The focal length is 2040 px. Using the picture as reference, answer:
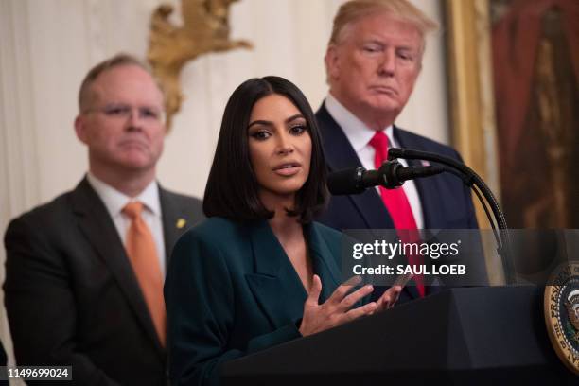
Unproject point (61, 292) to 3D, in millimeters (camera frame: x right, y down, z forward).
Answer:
(-905, 397, 8094)

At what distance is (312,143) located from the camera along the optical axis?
5887 millimetres

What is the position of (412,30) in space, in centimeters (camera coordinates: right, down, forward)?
(49, -65, 813)

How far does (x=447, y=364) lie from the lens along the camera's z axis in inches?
163

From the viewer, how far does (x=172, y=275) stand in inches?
219

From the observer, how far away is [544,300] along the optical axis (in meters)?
4.41

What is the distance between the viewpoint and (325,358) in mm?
4512

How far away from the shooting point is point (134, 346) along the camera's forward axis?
810 cm

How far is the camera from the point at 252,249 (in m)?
5.67

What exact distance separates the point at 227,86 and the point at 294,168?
6654 millimetres

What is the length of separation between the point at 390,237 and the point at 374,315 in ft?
1.21

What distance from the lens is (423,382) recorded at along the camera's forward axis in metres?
4.24

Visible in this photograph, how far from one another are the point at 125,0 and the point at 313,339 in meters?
7.43

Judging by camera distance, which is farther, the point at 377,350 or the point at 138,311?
the point at 138,311

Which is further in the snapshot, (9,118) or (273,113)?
(9,118)

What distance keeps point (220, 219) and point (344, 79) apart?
2.52 m

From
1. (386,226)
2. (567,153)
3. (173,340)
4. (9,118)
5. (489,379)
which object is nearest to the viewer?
(489,379)

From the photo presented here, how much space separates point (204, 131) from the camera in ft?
39.9

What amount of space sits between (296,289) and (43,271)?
2781 millimetres

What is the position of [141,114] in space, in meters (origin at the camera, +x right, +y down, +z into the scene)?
(-0.66, -0.35, 9.13)

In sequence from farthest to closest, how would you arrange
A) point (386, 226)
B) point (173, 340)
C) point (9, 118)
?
point (9, 118) > point (386, 226) > point (173, 340)

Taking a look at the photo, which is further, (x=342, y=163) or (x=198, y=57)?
(x=198, y=57)

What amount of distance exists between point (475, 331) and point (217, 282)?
1.34m
